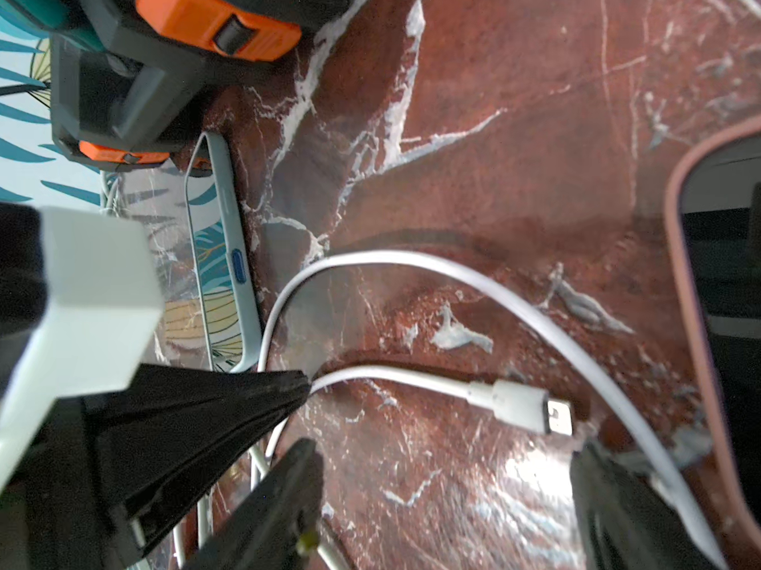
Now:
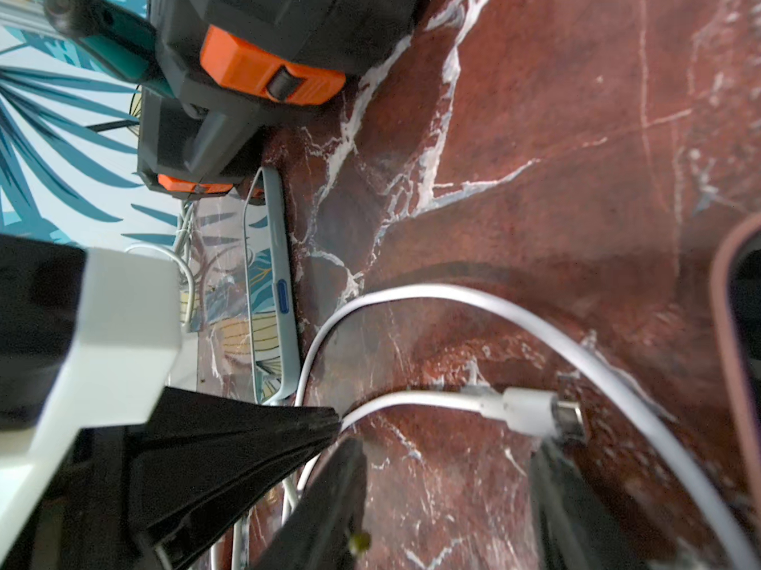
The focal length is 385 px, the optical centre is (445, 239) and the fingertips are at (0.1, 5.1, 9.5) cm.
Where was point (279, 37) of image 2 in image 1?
out of view
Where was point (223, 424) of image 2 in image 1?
[191, 394]
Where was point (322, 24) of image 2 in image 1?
out of view
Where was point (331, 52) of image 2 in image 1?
[287, 2]
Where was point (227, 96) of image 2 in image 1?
[167, 49]
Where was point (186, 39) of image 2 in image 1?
out of view
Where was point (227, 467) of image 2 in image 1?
[199, 435]
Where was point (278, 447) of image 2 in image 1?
[250, 412]
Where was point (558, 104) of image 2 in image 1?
[524, 54]
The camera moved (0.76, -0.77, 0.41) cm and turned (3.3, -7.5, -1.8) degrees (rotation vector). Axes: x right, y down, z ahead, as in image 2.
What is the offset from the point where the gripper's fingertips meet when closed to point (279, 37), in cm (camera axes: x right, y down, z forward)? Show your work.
Match in image 1: out of view, so can't triangulate
Depth ≈ 13.9 cm
Right of the camera ≈ -6.0 cm
Down from the camera ≈ -6.8 cm
From the fingertips = (right, down, depth) − fingertips = (-6.0, -6.8, 13.9) − (0.1, 5.1, 9.5) = (-6.1, -11.9, 4.4) cm
Between the fingers? no
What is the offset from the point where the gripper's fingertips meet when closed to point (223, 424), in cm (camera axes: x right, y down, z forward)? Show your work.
Match in image 1: (191, 394)
Lens distortion: small
Without the rotation = (191, 394) rotated by (-3.3, 7.5, 1.8) degrees = (248, 401)
Shift in x = 248 − 223 = 25 px
Pixels from centre = 248 − 445 = -197 px
Depth = (focal length × move right − pixels from centre × move ahead) / shift = (385 × 0.76 − (-197) × 0.41) / 25 = (292.6 − (-80.77)) / 25 = 373.37 / 25 = 14.9 cm
Right of the camera ≈ -8.5 cm
Down from the camera ≈ 6.8 cm
From the fingertips = (right, down, depth) − fingertips = (-8.5, 6.8, 14.9) − (0.1, 5.1, 9.5) = (-8.6, 1.7, 5.4) cm
Between the fingers? no
